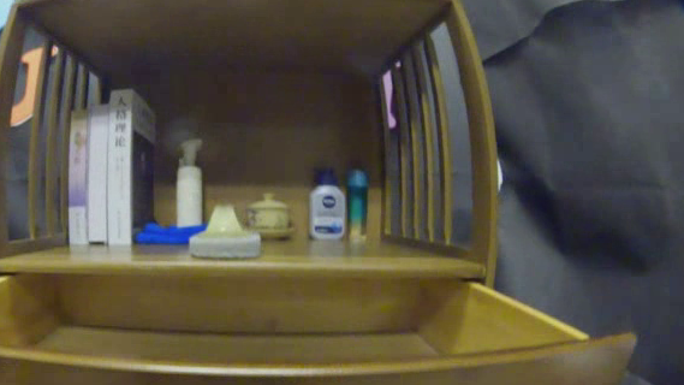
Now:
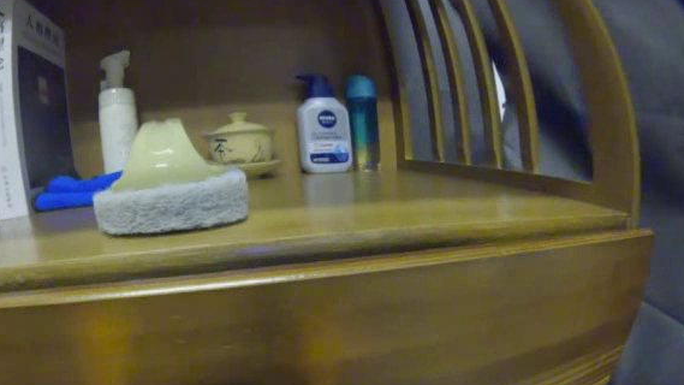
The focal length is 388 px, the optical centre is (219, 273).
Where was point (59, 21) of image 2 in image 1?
[153, 105]
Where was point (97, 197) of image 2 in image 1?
[193, 240]
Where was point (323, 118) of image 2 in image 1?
[326, 201]
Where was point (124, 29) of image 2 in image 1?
[199, 120]
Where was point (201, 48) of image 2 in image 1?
[251, 142]
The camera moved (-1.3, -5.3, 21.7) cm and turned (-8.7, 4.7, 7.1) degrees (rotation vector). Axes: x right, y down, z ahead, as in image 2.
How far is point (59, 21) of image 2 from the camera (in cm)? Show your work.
Same point in image 1: (153, 105)
Lens distortion: too large to triangulate
Depth ≈ 37.8 cm
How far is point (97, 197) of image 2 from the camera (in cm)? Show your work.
Same point in image 1: (193, 240)
Lens distortion: too large to triangulate
Depth ≈ 16.3 cm
